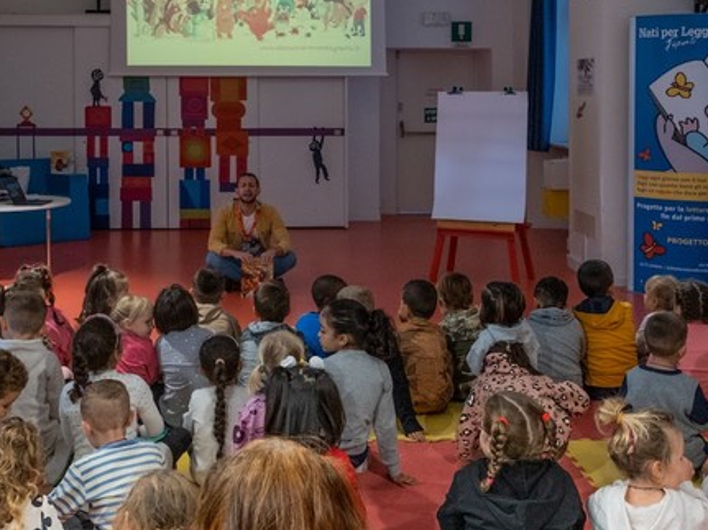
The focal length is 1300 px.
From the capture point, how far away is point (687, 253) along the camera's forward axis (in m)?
8.98

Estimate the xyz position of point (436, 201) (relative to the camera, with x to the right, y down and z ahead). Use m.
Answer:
(0.60, -0.47, 9.58)

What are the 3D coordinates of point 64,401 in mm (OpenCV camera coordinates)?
(-1013, 478, 4544)

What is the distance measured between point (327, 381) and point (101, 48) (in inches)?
386

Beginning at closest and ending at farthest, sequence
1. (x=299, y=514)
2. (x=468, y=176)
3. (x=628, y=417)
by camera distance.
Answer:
(x=299, y=514) < (x=628, y=417) < (x=468, y=176)

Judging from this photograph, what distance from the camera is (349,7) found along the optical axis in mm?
13178

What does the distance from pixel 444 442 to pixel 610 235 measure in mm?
4663

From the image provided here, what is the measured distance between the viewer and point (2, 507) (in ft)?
9.89

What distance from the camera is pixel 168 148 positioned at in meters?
13.4

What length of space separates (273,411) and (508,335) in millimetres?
1580

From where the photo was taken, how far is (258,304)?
5.35m

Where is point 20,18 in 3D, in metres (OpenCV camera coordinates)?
(-3.34, -2.47, 13.09)

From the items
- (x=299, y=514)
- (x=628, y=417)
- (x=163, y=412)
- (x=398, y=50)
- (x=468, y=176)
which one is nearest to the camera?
(x=299, y=514)

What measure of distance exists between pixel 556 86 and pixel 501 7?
1751 millimetres

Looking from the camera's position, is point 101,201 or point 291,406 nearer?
point 291,406

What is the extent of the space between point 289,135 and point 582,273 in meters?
7.67

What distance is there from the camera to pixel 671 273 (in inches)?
354

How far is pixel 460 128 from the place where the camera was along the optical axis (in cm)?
974

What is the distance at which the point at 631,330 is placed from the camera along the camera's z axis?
19.8ft

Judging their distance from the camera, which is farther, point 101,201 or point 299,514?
point 101,201

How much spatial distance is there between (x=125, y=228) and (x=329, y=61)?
2.69 metres

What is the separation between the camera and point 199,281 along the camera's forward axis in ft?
18.9
